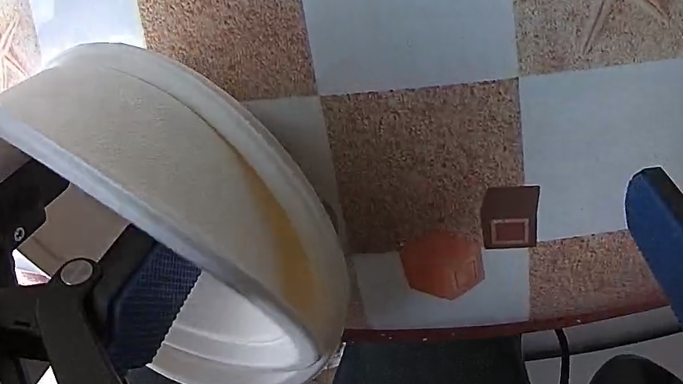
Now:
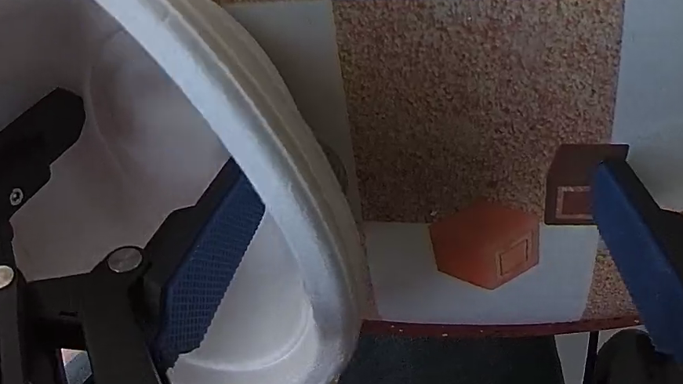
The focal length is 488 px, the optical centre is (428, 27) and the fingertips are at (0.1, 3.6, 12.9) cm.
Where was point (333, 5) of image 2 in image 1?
[320, 99]
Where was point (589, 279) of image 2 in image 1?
[527, 289]
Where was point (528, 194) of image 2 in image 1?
[468, 226]
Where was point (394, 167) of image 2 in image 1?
[368, 210]
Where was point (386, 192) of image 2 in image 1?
[365, 229]
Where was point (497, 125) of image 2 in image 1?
[439, 176]
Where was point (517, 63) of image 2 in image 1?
[448, 132]
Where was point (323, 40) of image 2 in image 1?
[315, 123]
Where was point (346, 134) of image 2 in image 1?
[334, 188]
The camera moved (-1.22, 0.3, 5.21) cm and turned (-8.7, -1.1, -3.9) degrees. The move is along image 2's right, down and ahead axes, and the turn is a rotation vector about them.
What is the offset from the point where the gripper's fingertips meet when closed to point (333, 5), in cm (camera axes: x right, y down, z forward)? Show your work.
Match in image 1: (320, 99)
Lens distortion: too large to triangulate
Depth by eye ≈ 11.1 cm
Right of the camera = (x - centre x) * depth / focal length = (333 - 428) * 11.1 / 488 = -2.2 cm
Down from the camera = (y - centre y) * depth / focal length = (5 - 27) * 11.1 / 488 = -0.5 cm
From the fingertips = (right, down, depth) - fingertips = (-2.2, -0.5, 11.1) - (0.1, 3.6, 12.9) = (-2.3, -4.1, -1.8) cm
Between the fingers? no
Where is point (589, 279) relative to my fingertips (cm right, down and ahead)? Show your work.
Match in image 1: (527, 289)
Lens distortion: too large to triangulate
Depth by eye ≈ 13.1 cm
Right of the camera ≈ 5.0 cm
Down from the camera ≈ 7.8 cm
From the fingertips = (right, down, depth) - fingertips = (5.0, 7.8, 13.1) - (0.1, 3.6, 12.9) = (4.9, 4.2, 0.2) cm
Between the fingers? no
